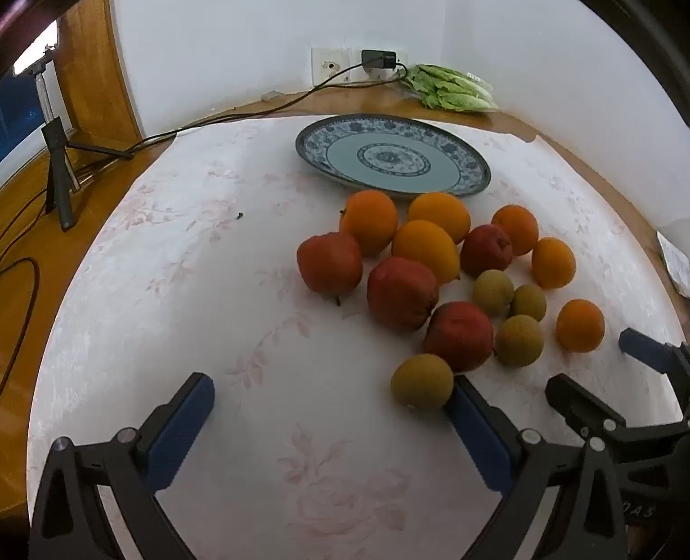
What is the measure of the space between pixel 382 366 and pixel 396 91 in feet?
1.846

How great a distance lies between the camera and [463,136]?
1.032 ft

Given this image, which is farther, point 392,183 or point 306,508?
point 392,183

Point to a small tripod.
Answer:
(60, 170)

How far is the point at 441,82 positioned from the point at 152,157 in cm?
49.8

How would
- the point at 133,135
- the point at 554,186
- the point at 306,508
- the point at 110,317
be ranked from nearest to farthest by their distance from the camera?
the point at 306,508 → the point at 110,317 → the point at 554,186 → the point at 133,135

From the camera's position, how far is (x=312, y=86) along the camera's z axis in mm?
451

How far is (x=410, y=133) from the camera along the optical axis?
273 mm

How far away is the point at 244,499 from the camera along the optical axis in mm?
76

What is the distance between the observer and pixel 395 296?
0.114m

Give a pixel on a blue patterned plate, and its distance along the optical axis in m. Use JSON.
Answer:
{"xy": [393, 154], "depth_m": 0.240}

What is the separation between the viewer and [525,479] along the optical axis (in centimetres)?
4.3

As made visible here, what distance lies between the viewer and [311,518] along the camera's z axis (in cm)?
7.4

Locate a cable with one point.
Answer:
(252,114)

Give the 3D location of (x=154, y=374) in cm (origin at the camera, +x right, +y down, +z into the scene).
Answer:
(-9.3, 4.5, 10.6)

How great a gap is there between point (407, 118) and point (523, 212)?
0.192 m

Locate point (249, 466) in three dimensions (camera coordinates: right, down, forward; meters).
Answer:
(-0.037, 0.073, 0.086)

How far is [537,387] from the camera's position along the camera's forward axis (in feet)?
0.367

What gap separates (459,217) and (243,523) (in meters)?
0.186
